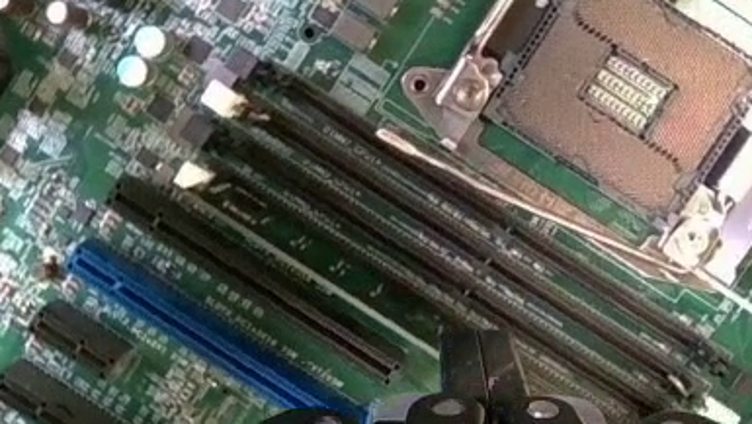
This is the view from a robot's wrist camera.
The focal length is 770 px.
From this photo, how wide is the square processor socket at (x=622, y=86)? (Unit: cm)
6 centimetres
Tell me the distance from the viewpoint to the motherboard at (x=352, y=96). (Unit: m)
0.21 metres
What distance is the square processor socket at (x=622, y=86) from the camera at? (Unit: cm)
20 centimetres
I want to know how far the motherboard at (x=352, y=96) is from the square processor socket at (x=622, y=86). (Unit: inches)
3 inches
